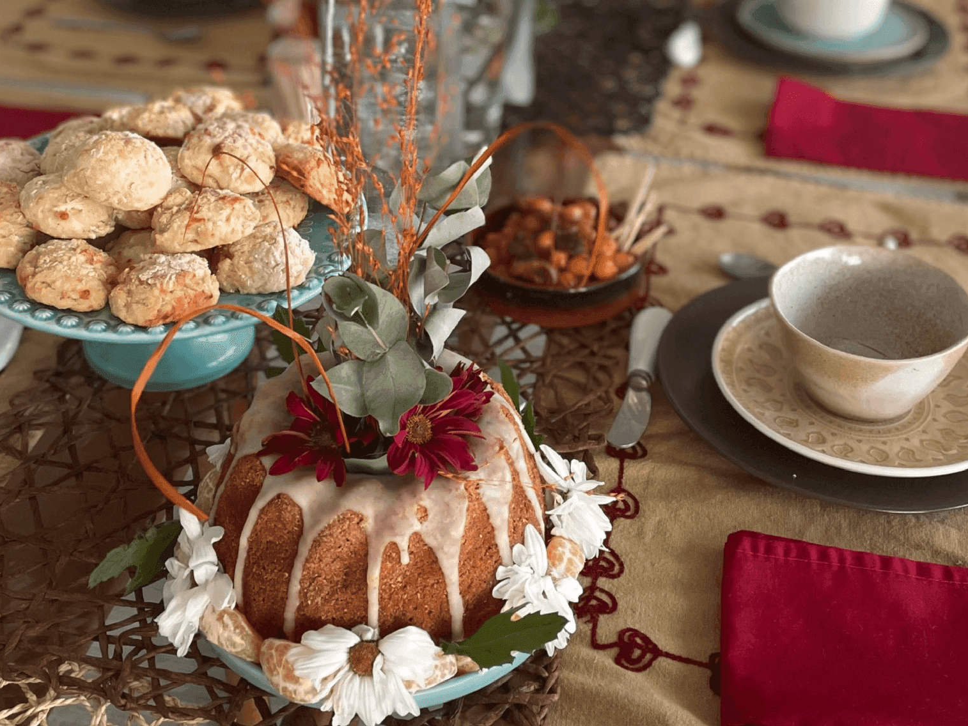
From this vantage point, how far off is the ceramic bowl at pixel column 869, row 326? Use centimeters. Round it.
70 cm
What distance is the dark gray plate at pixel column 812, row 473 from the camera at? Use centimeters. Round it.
65 cm
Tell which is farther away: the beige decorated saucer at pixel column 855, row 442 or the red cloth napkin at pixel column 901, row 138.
the red cloth napkin
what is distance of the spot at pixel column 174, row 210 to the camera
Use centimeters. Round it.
64 cm
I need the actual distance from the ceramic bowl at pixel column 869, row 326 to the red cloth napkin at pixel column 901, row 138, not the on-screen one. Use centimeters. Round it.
37 cm
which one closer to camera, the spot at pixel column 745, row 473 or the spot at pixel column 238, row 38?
the spot at pixel column 745, row 473
